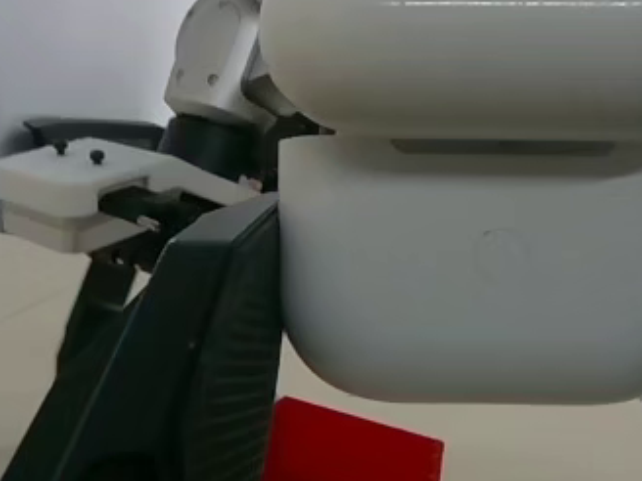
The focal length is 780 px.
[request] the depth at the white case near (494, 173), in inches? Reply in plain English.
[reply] Close to 3.3 inches.
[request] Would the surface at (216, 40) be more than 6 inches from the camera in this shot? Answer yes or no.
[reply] yes
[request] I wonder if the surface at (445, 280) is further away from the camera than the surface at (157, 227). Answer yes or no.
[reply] no
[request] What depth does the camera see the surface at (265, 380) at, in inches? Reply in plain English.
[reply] Maybe 3.4 inches.
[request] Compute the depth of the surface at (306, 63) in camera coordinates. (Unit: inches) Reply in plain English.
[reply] Its depth is about 3.1 inches.
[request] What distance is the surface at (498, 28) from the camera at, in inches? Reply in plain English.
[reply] I'd say 2.8 inches.
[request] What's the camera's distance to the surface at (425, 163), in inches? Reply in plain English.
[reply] About 3.4 inches.
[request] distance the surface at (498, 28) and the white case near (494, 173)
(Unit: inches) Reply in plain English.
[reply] ~0.7 inches
